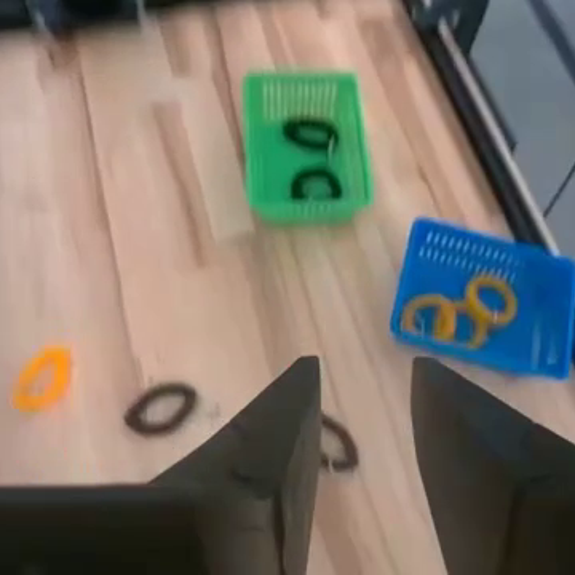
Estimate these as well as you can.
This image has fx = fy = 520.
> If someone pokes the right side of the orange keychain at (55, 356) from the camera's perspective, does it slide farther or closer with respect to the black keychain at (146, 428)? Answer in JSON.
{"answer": "farther"}
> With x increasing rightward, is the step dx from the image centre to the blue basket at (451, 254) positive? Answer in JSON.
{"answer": "yes"}
